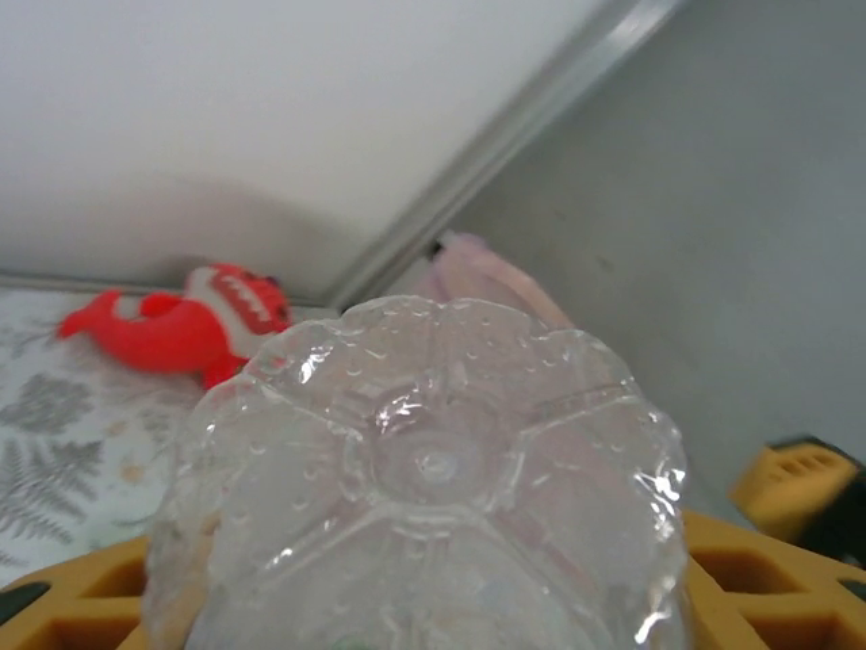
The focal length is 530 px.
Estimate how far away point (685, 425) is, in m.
0.749
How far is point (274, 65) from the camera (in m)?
0.518
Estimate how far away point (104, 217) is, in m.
0.546
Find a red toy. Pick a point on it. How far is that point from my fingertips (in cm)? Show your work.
Where the fingertips would meet: at (438, 523), depth ≈ 9.3 cm
Red toy: at (209, 331), depth ≈ 52.8 cm
Ahead = object depth - fingertip depth = 52.8 - 9.3 = 43.5 cm
Right of the fingertips ≈ -21.9 cm
Down from the fingertips ≈ -2.9 cm
Total distance = sqrt(ahead^2 + right^2 + down^2) = sqrt(43.5^2 + (-21.9)^2 + (-2.9)^2) = 48.8 cm
